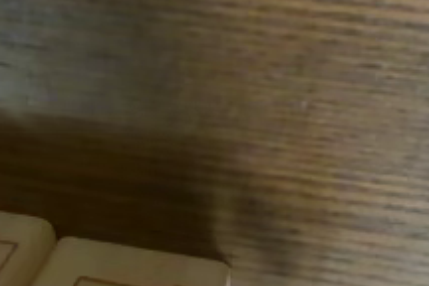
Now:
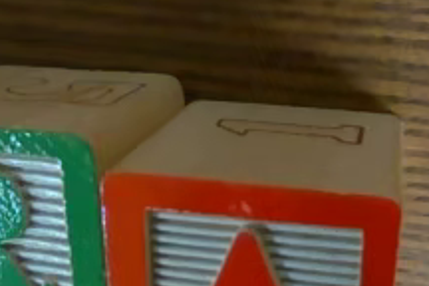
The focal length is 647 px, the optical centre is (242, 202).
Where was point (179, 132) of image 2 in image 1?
out of view
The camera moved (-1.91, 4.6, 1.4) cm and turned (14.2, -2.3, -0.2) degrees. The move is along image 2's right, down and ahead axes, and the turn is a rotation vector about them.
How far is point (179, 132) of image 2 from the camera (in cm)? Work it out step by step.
In image 1: out of view, so can't triangulate
Depth by eye ~ 7.7 cm
